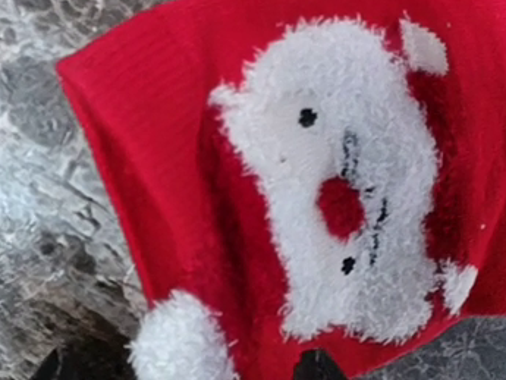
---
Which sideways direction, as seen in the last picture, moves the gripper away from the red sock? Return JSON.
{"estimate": "left"}
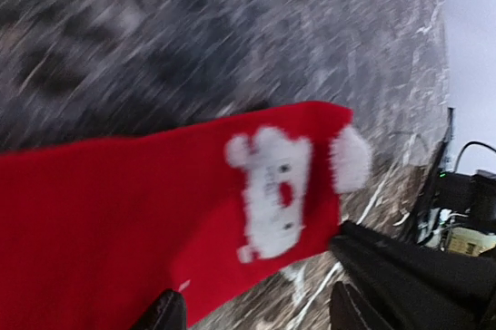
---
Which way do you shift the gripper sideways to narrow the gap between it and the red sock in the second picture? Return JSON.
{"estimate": "left"}
